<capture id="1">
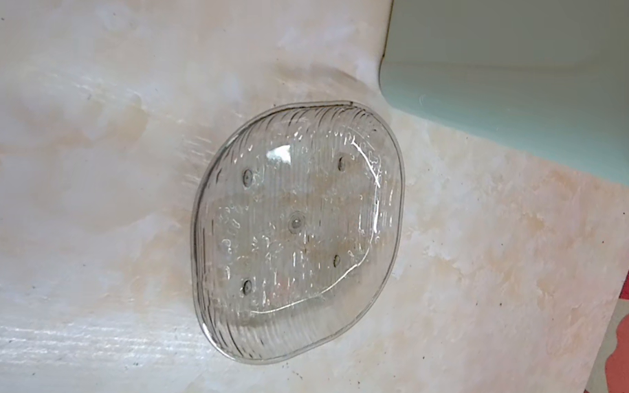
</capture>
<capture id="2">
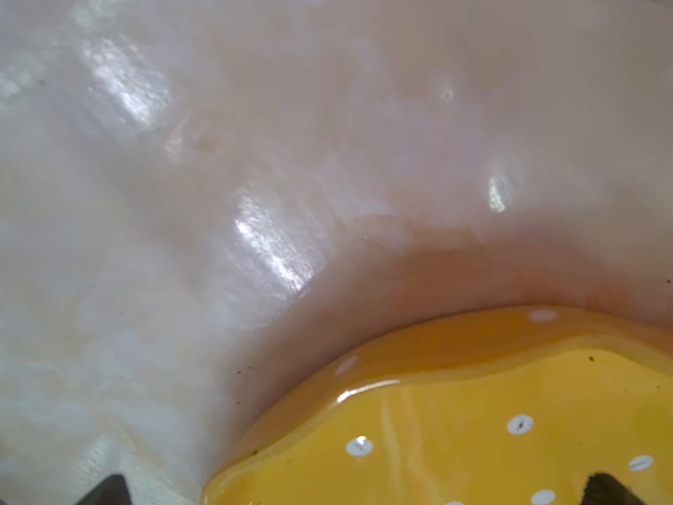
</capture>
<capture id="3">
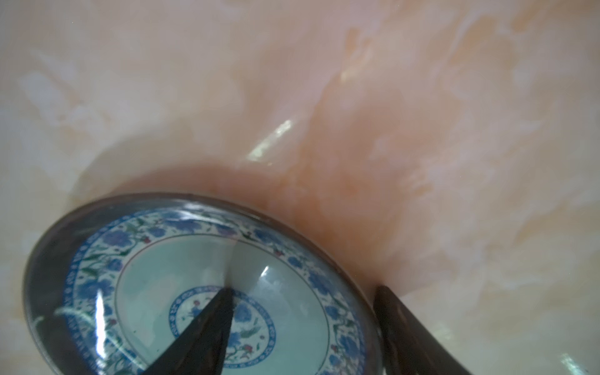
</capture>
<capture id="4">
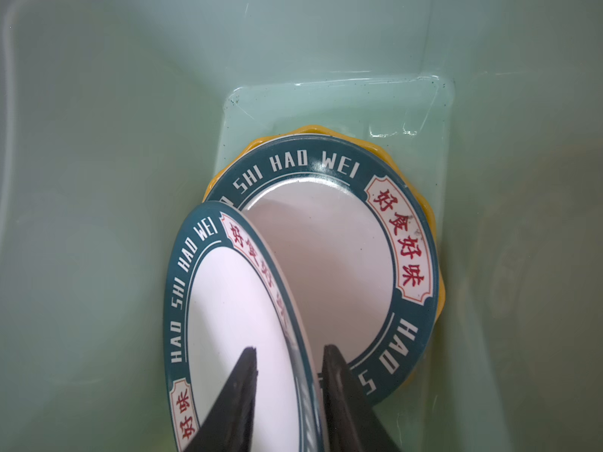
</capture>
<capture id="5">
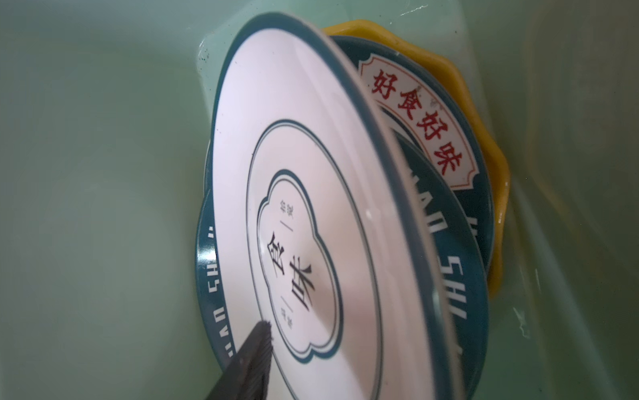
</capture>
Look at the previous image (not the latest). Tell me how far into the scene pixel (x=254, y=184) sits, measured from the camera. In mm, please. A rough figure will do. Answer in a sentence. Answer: The camera sees pixel (x=254, y=184) at a depth of 196 mm.
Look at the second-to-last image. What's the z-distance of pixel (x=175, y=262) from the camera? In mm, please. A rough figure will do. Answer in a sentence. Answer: The camera sees pixel (x=175, y=262) at a depth of 176 mm.
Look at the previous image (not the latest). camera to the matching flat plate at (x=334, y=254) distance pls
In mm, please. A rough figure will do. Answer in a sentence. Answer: The distance between the lens and the matching flat plate at (x=334, y=254) is 183 mm.
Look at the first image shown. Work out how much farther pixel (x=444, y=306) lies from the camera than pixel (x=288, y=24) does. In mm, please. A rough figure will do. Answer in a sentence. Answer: With pixel (x=288, y=24) set to zero depth, pixel (x=444, y=306) sits at 157 mm.
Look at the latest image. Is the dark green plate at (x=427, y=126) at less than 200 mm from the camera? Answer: yes
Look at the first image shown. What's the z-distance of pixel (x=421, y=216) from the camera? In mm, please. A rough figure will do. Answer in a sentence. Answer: Pixel (x=421, y=216) appears at a camera distance of 356 mm.
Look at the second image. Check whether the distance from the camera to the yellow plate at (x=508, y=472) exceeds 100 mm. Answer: yes
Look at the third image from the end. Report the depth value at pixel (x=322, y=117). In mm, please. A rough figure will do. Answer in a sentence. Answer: The depth of pixel (x=322, y=117) is 72 mm.
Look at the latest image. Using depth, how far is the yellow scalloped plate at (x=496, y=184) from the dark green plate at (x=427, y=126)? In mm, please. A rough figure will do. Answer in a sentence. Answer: The 3D distance between the yellow scalloped plate at (x=496, y=184) and the dark green plate at (x=427, y=126) comes to 39 mm.
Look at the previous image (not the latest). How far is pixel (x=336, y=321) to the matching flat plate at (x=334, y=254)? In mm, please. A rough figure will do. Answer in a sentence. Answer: Measured in 3D, the distance from pixel (x=336, y=321) to the matching flat plate at (x=334, y=254) is 42 mm.
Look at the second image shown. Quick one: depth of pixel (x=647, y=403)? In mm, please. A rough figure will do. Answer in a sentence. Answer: The z-distance from the camera to pixel (x=647, y=403) is 131 mm.
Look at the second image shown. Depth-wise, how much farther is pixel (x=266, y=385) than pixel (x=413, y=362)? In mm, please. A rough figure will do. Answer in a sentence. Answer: How much farther pixel (x=266, y=385) is than pixel (x=413, y=362) from the camera: 34 mm.
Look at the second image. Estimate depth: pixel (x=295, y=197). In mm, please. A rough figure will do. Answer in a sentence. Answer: The range from the camera to pixel (x=295, y=197) is 107 mm.
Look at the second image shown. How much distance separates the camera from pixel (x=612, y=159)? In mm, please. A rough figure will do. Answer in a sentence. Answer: Along the camera's viewing axis, pixel (x=612, y=159) is 101 mm out.
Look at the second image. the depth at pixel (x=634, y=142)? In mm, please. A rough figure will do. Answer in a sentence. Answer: Looking through the camera, pixel (x=634, y=142) is about 99 mm away.
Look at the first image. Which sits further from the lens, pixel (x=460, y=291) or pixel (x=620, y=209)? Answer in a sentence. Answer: Comparing how far pixel (x=620, y=209) and pixel (x=460, y=291) are from the camera, the farther is pixel (x=620, y=209).
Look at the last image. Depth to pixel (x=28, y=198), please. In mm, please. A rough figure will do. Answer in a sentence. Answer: Pixel (x=28, y=198) is at a depth of 138 mm.
